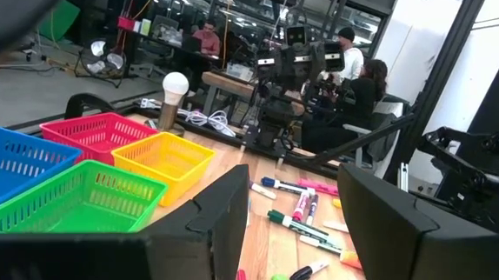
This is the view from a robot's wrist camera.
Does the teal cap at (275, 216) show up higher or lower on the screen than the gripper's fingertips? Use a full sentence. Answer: The teal cap at (275, 216) is lower in the photo.
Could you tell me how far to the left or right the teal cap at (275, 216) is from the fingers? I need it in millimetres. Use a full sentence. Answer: The horizontal offset in the image from the tool tip to the teal cap at (275, 216) is 3 mm left.
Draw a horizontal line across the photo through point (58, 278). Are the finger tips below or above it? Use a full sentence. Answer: The finger tips appear above point (58, 278) in the photo.
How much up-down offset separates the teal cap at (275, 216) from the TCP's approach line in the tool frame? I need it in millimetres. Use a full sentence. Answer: The gripper's vertical error to the teal cap at (275, 216), expressed in its own frame, is 244 mm down.
